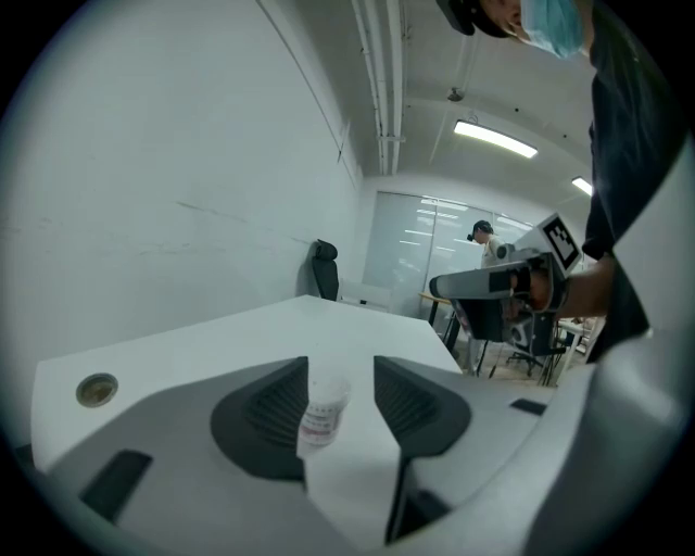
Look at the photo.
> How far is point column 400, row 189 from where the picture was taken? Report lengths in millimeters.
Around 2534 millimeters.
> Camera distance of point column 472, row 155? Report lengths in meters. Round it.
Around 2.18 meters.
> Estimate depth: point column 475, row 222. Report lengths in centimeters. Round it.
Around 231 centimeters.
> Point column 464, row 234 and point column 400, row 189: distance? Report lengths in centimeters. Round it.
Around 133 centimeters.
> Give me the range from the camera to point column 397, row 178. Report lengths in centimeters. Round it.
Around 253 centimeters.
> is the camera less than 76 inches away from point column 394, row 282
No.
